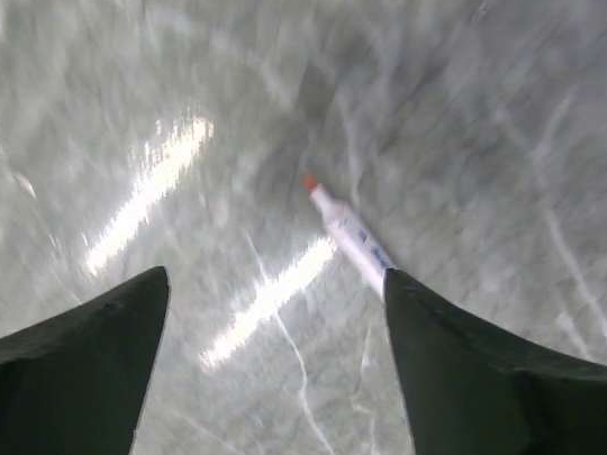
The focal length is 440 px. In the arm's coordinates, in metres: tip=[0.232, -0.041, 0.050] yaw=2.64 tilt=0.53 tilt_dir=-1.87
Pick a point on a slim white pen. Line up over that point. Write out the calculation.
Slim white pen: pixel (360, 245)
Going straight down, the gripper lands at: (290, 234)
Error right in the image ≈ 0.030 m
Error up in the image ≈ 0.000 m
Image right, in the arm's axes = (cos(yaw), sin(yaw)) = (cos(2.64), sin(2.64)) = (-0.877, 0.481)
Image up, in the arm's axes = (-sin(yaw), cos(yaw)) = (-0.481, -0.877)
Move = error right × image right + error up × image up = 0.030 × (-0.877, 0.481) + 0.000 × (-0.481, -0.877) = (-0.026, 0.014) m
New position = tip + move = (0.232, -0.041) + (-0.026, 0.014) = (0.206, -0.027) m
Distance to move = √((-0.026)² + 0.014²) = 0.030 m
Lined up before moving (within 0.02 m)? 0.030 ≥ 0.02, so no
